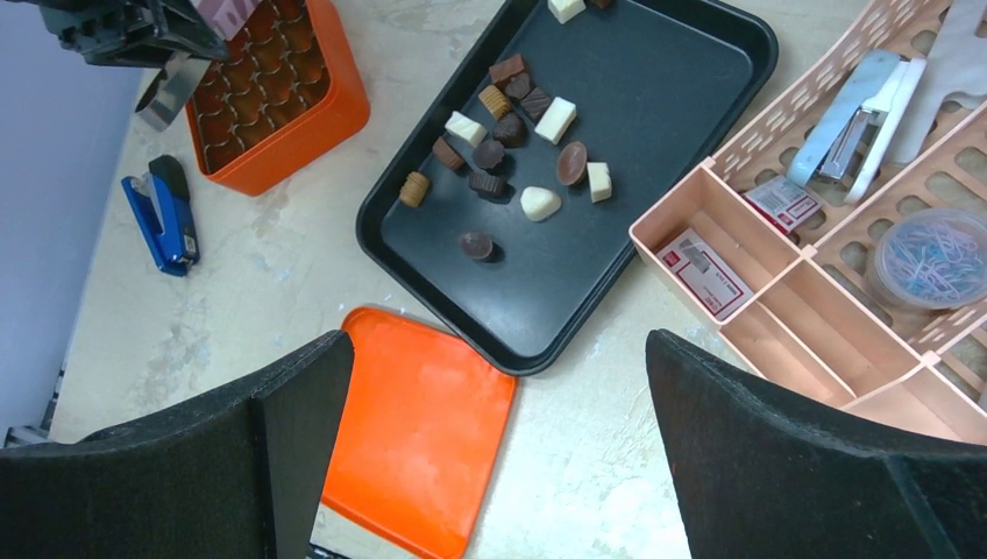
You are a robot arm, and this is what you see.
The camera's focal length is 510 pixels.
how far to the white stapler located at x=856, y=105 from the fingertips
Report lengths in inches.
Roughly 13.5 in

